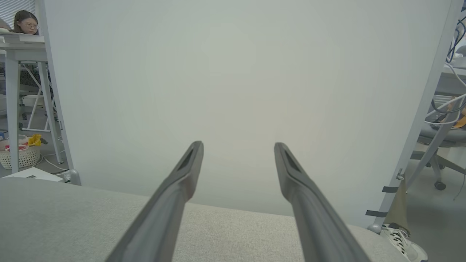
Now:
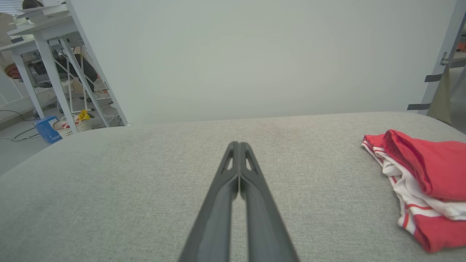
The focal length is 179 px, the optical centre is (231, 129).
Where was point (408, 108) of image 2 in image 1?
[366, 213]
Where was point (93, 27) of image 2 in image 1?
[64, 66]
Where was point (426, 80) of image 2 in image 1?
[383, 190]
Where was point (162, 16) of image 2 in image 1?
[139, 76]
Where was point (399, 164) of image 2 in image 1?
out of view
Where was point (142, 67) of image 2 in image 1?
[105, 117]
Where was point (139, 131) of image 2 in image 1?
[67, 202]
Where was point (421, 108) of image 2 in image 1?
[379, 216]
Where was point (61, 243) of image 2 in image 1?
out of view
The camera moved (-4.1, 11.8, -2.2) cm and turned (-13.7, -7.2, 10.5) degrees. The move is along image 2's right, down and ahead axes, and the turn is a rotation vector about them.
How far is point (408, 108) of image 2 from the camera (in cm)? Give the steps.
Match in image 1: (366, 213)
Lens distortion: too large to triangulate
Estimated depth ≈ 55.7 cm
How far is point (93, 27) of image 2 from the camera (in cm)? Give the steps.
Match in image 1: (64, 66)
Lens distortion: too large to triangulate
Estimated depth ≈ 66.6 cm
